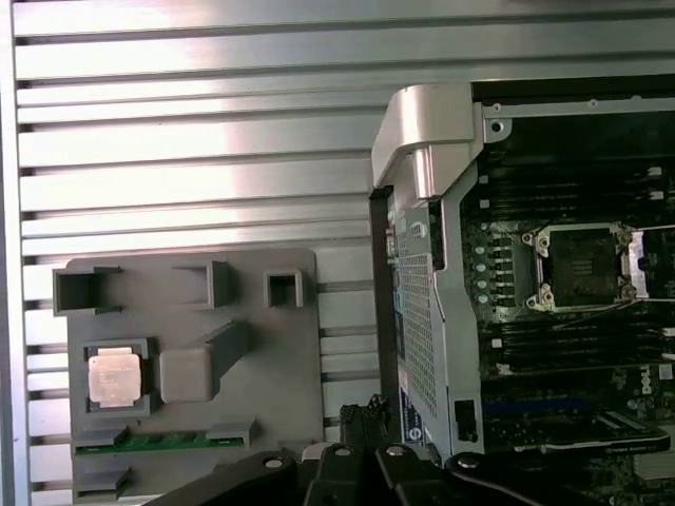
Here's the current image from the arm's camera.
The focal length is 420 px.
I'd like to know the distance between pixel (504,338) and pixel (674,210). Use millimetres. No need to be exact.
=> 191
I'd like to know the distance between pixel (100,461) and pixel (239,21). Use millimetres. No need to be exact.
=> 408
I'd like to know the distance between pixel (177,190) and pixel (516,94). Use millimetres. No need to be exact.
=> 285
Given pixel (516,94) and pixel (100,461), return the one farther from the camera.
=> pixel (100,461)
Say the depth of pixel (674,210). Use millimetres. No need to be exact.
=> 364
How far does the camera sit from pixel (239,21) in millimetres? No need to be exact.
=> 377
What's the range from the camera to pixel (596,197) in millimetres? No need to be exact.
=> 359
